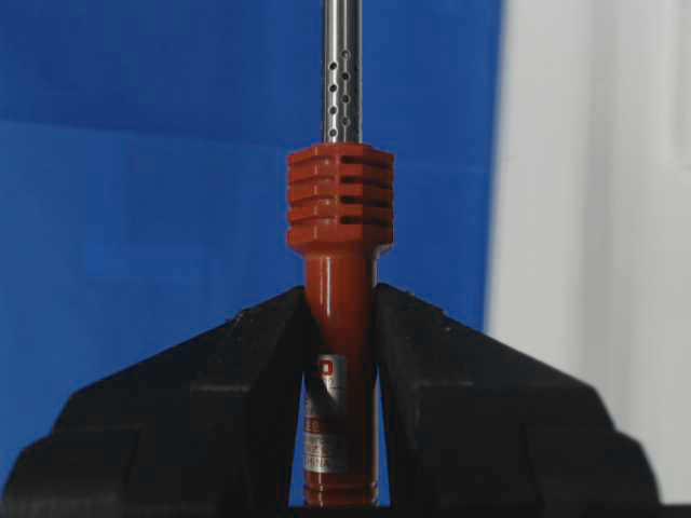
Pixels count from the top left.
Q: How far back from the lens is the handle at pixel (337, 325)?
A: 5.9 inches.
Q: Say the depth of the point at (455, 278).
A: 12.6 inches.
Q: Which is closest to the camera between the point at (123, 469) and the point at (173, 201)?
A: The point at (123, 469).
